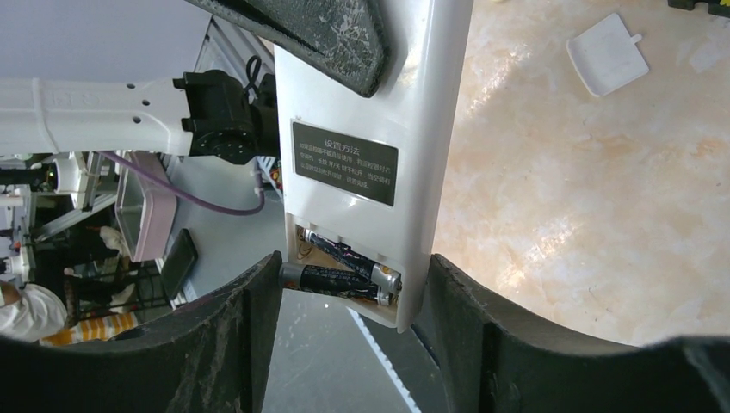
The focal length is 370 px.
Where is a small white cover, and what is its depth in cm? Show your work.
Pixel: (606, 53)
Endpoints: (592, 27), (627, 83)
Size in pixels = sqrt((627 - 592)^2 + (83 - 27)^2) = 66 px
True size ≈ 4.8 cm
Depth = focal length * true size / size in pixels = 370 * 4.8 / 66 = 26.9 cm
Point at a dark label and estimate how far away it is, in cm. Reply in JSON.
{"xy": [345, 163], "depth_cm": 10.5}
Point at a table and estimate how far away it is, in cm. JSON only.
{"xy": [560, 188], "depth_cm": 28.6}
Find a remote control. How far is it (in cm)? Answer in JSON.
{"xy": [426, 128], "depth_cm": 8.8}
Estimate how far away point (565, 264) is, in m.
0.288
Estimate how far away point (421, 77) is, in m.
0.082
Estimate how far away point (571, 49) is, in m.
0.274
